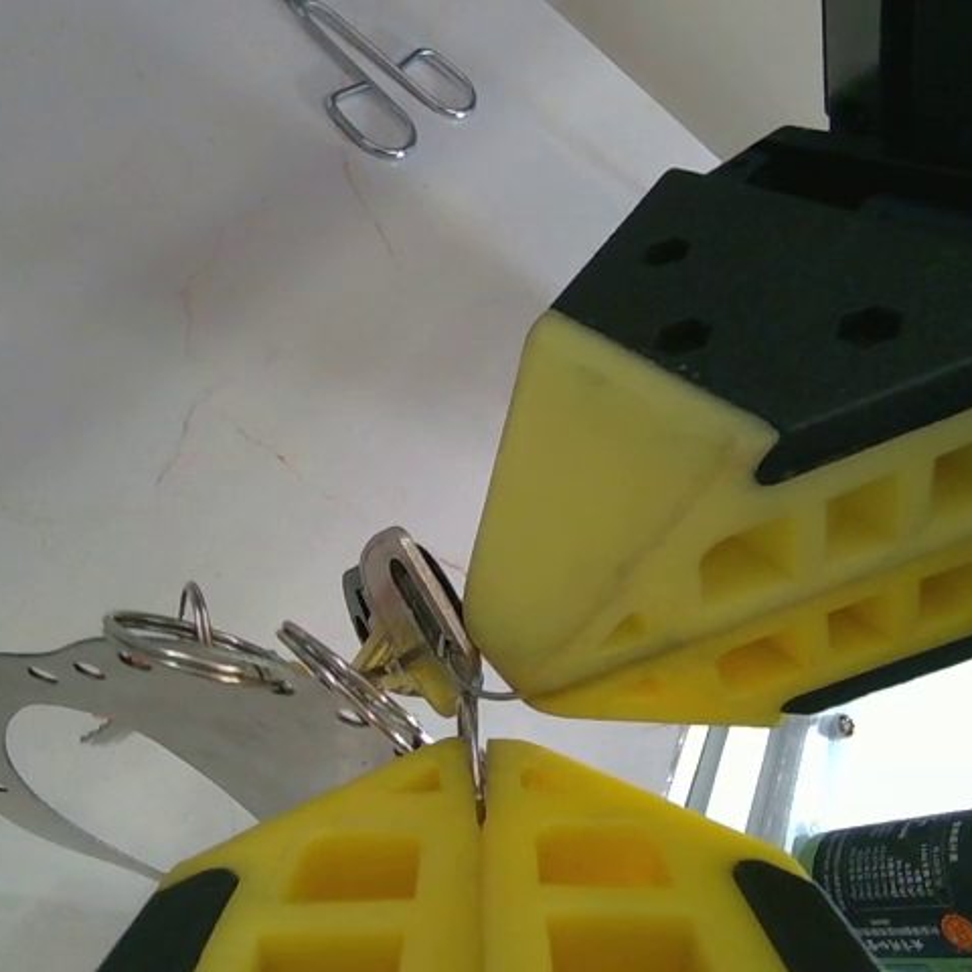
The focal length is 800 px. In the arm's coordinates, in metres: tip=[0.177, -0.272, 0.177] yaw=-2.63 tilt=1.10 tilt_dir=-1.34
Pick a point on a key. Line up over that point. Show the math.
Key: pixel (408, 610)
Where the gripper would land: (201, 906)
Error right in the picture: about -0.010 m (measured in the arm's xy plane; from this camera angle, the point appears right of the landing spot)
Error up in the picture: about 0.021 m
Picture right, in the arm's axes = (cos(yaw), sin(yaw)) = (cos(-2.63), sin(-2.63)) = (-0.872, -0.490)
Picture up, in the arm's axes = (-sin(yaw), cos(yaw)) = (0.490, -0.872)
Move = error right * picture right + error up * picture up = -0.010 * (-0.872, -0.490) + 0.021 * (0.490, -0.872) = (0.019, -0.013) m
New position = tip + move = (0.177, -0.272) + (0.019, -0.013) = (0.196, -0.285) m
Length of the move = sqrt(0.019^2 + (-0.013)^2) = 0.023 m
Already lined up (within 0.02 m)? 0.023 >= 0.02, so no
